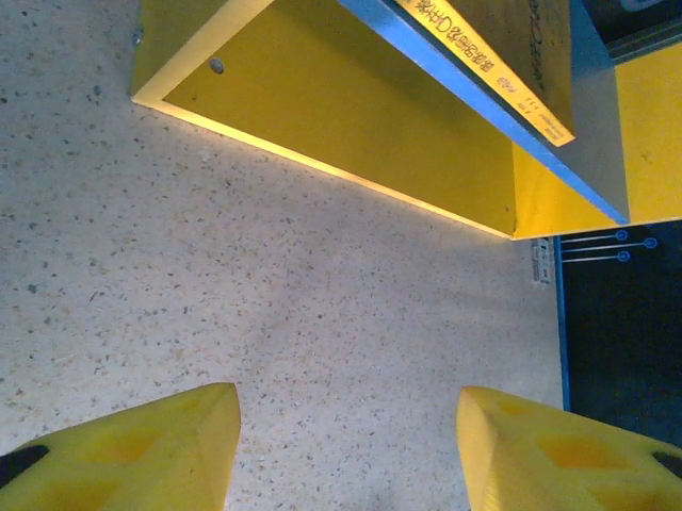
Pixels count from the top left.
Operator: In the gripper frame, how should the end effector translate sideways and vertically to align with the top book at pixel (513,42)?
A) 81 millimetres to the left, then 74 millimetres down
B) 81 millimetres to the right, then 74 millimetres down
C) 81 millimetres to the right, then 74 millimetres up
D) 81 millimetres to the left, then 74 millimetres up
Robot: C
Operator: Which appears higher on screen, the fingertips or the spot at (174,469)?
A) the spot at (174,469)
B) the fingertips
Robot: B
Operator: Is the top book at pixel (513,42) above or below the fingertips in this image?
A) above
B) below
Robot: A
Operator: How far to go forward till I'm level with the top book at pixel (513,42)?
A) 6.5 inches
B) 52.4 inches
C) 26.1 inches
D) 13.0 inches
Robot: A
